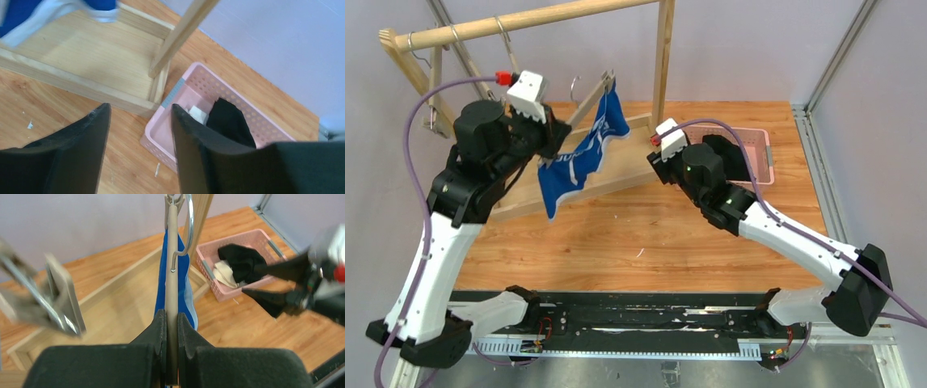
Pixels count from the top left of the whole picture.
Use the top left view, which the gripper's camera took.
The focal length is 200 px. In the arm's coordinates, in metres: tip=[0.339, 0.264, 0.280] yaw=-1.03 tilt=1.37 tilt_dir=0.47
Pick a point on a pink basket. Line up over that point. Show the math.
Pink basket: pixel (240, 97)
Going straight down, the gripper lands at: (103, 156)
Gap right in the picture ≈ 0.271 m
Gap up in the picture ≈ 0.121 m
Picture right, in the arm's axes = (cos(yaw), sin(yaw)) = (cos(-1.03), sin(-1.03)) = (0.515, -0.857)
Picture up, in the arm's axes = (-sin(yaw), cos(yaw)) = (0.857, 0.515)
Move = gap right * picture right + gap up * picture up = 0.271 * (0.515, -0.857) + 0.121 * (0.857, 0.515) = (0.243, -0.170) m
New position = tip + move = (0.339, 0.264) + (0.243, -0.170) = (0.582, 0.094) m
Distance to move = sqrt(0.243^2 + (-0.170)^2) = 0.297 m
Lined up before moving (within 0.02 m)? 0.297 >= 0.02, so no
